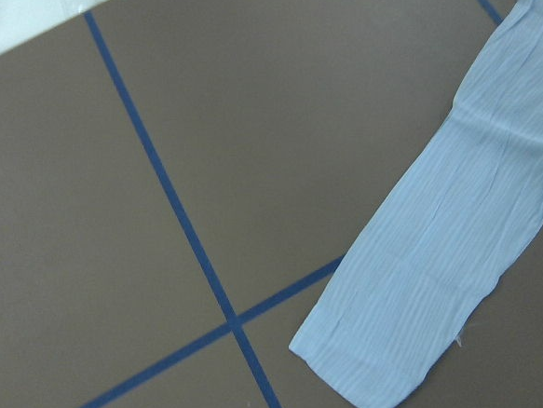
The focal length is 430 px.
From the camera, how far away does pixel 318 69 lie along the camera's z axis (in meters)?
0.476

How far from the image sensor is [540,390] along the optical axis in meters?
0.369

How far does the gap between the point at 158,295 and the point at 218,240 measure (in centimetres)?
7.8

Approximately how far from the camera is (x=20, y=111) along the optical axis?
494 mm

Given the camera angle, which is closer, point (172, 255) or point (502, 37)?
point (172, 255)

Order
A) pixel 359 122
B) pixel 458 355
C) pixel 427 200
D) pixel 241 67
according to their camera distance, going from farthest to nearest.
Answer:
pixel 241 67 > pixel 359 122 > pixel 427 200 > pixel 458 355

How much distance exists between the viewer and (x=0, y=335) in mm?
424

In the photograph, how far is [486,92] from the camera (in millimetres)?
451

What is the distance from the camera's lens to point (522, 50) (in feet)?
1.511

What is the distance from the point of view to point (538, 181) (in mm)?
420

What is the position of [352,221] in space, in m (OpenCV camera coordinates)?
(0.080, 0.017, 0.426)

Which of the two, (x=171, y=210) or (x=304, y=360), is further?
(x=171, y=210)

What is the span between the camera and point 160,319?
415 millimetres

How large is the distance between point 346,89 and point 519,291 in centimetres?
26.2

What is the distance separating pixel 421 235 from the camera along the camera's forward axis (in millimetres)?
415

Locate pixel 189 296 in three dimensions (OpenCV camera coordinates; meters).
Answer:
(-0.079, 0.090, 0.419)

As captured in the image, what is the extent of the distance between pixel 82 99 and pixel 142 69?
75mm

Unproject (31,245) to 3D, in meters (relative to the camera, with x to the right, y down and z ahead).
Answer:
(-0.246, 0.043, 0.448)

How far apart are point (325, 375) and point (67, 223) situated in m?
0.299

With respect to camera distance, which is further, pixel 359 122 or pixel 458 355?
pixel 359 122

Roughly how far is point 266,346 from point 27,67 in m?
0.417

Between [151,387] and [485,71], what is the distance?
46.3cm

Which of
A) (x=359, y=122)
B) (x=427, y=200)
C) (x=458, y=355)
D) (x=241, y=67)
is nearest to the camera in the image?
(x=458, y=355)
